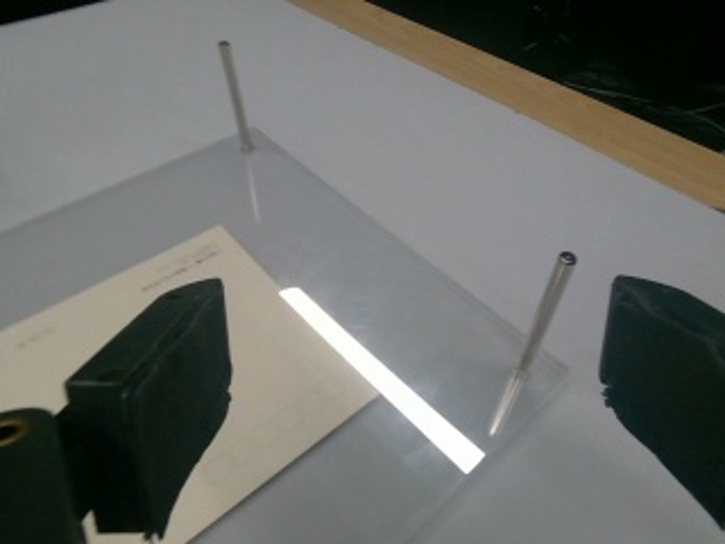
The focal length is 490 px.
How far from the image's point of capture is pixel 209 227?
0.268 metres

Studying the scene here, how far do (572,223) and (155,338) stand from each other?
0.255m

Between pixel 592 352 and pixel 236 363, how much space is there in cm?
15.7

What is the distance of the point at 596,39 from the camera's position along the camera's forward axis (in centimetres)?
165.7

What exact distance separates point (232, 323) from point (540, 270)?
15.4 cm

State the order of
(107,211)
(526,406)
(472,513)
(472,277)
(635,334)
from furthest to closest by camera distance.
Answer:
1. (107,211)
2. (472,277)
3. (526,406)
4. (472,513)
5. (635,334)

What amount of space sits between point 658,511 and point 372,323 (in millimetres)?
130

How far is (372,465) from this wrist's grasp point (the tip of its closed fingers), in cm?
9.7

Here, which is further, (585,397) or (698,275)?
(698,275)

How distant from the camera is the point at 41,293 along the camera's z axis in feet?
0.777

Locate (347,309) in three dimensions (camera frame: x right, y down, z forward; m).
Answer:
(-0.007, 0.018, 0.232)

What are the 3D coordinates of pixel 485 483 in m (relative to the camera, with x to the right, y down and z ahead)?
(0.045, 0.078, 0.179)

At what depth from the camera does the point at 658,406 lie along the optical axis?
0.254 ft

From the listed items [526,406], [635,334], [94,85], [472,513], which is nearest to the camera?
[635,334]

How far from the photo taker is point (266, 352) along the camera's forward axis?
21.6cm

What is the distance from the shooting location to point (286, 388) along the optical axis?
204 millimetres

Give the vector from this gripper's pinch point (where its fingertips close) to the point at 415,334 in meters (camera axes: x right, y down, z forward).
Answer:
(0.013, 0.022, 0.111)

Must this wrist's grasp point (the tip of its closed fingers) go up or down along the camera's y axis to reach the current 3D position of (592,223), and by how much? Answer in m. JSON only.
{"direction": "up", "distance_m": 0.034}

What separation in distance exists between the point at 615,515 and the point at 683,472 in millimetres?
122

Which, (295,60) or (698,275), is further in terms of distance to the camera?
(295,60)

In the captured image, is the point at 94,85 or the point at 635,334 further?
the point at 94,85

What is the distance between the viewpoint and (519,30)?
4.625ft

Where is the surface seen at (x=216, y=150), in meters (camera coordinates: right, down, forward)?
(-0.094, -0.078, 0.317)

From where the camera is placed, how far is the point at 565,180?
302 millimetres

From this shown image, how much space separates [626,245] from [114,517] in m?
0.269

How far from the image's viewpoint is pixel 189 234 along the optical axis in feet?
0.868

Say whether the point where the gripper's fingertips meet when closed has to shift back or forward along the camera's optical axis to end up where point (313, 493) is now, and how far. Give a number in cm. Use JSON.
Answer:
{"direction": "forward", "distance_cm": 6.4}
